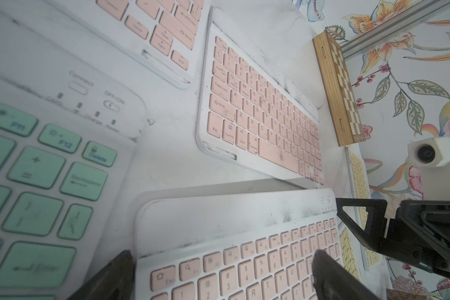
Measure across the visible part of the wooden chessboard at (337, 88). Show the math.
Actual size: about 23.8 cm
Edge pixels: (323, 32), (352, 143)
Size in the image = sqrt((352 - 323)^2 + (143 - 32)^2) = 115 px
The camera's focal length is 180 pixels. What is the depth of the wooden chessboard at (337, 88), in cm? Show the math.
Distance from the camera = focal length * actual size / size in the image = 180 * 23.8 / 115 = 37.3 cm
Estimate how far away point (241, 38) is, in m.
0.20
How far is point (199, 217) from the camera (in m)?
0.12
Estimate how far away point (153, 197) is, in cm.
11.0
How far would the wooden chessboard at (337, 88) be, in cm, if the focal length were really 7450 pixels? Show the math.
Distance from the camera = focal length * actual size / size in the image = 7450 * 23.8 / 115 = 1541.8 cm
